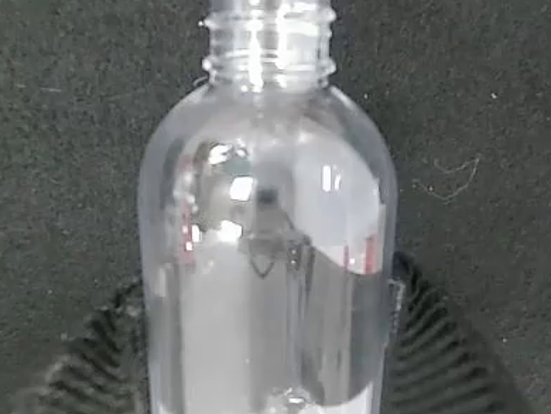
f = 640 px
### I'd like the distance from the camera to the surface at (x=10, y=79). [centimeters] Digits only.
14.2

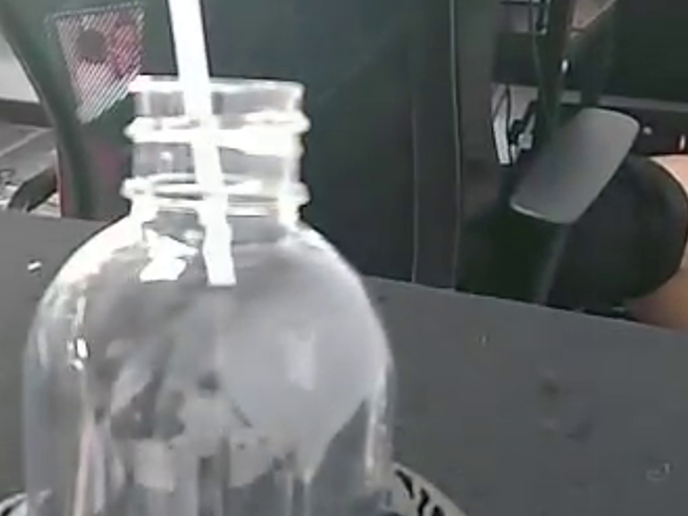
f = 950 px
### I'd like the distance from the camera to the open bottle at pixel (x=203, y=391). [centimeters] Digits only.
12.3

